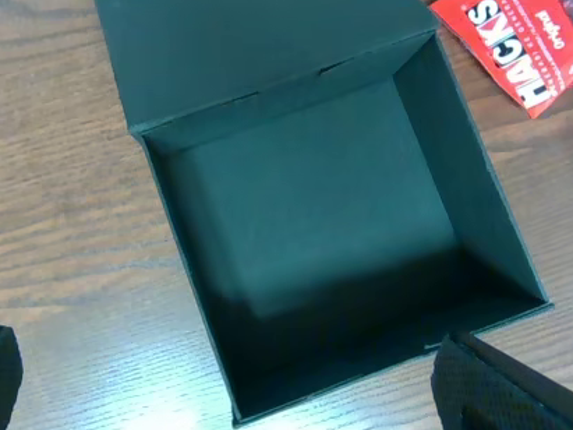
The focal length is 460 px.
**From the fingertips, how far forward (along the gripper axis) is the box @ (301, 126)?**
roughly 10.6 inches

**For this frame, decide whether the end effector is aligned with the box @ (301, 126) to within 2 inches.**
no

